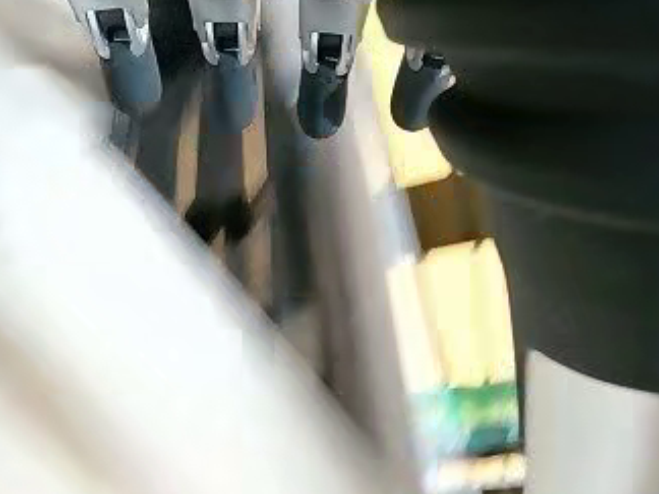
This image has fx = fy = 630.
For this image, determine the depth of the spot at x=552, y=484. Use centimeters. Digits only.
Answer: 9.0
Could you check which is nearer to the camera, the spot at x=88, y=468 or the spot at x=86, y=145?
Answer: spot at x=88, y=468
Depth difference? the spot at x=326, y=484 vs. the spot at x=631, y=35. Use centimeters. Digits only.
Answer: 11.9
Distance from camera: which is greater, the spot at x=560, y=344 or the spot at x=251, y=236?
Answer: spot at x=251, y=236
